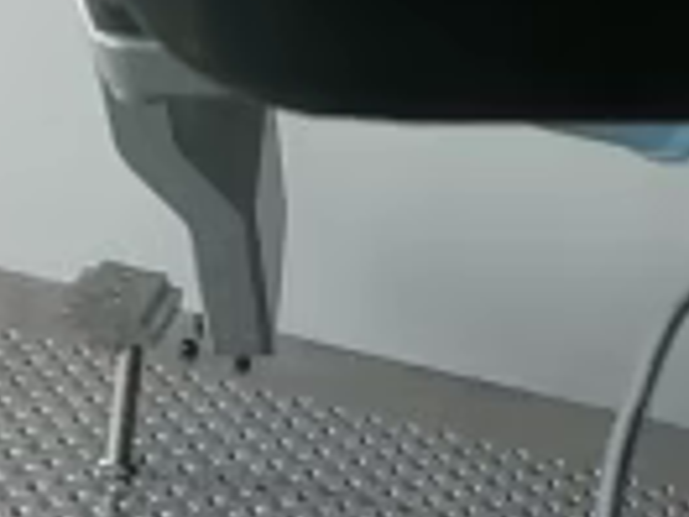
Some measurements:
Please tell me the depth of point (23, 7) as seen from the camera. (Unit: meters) Looks like 1.331 meters.
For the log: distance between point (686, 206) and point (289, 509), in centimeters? I'd say 62.0 centimeters.
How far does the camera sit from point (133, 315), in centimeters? The camera is 69.1 centimeters from point (133, 315).
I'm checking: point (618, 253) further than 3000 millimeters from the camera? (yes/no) No.
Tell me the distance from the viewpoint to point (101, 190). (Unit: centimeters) About 139.5 centimeters.
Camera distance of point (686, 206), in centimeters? Roughly 127.7 centimeters from the viewpoint.
